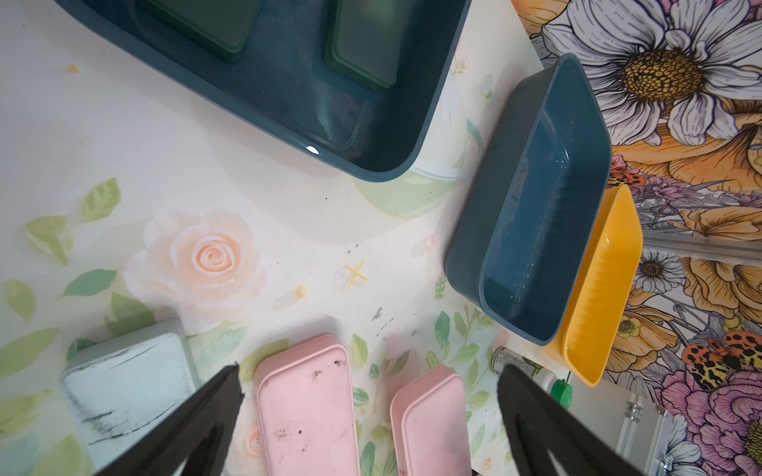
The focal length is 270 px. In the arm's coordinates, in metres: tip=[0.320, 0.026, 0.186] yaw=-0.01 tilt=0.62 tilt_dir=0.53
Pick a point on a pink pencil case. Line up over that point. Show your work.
Pink pencil case: pixel (303, 380)
Where the gripper would land: (272, 261)
Error right in the picture ≈ 0.014 m
Error up in the picture ≈ -0.098 m
Picture right, in the arm's axes = (cos(yaw), sin(yaw)) = (cos(-0.01), sin(-0.01)) = (1.000, -0.010)
Picture up, in the arm's axes = (-sin(yaw), cos(yaw)) = (0.010, 1.000)
Move = error right * picture right + error up * picture up = 0.014 * (1.000, -0.010) + (-0.098) * (0.010, 1.000) = (0.013, -0.098) m
Goal = tip + move = (0.320, 0.026) + (0.013, -0.098) = (0.333, -0.072) m
Distance to move = sqrt(0.013^2 + (-0.098)^2) = 0.099 m
Lined up before moving (within 0.02 m)? 0.099 >= 0.02, so no
